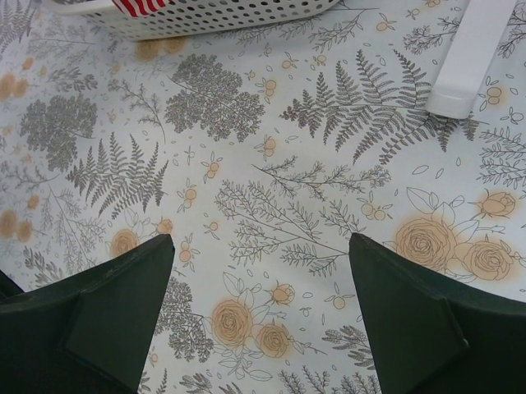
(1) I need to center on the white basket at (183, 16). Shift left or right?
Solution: Left.
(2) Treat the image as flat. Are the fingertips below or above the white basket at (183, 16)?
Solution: Below.
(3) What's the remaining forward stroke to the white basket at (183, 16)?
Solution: 249 mm.
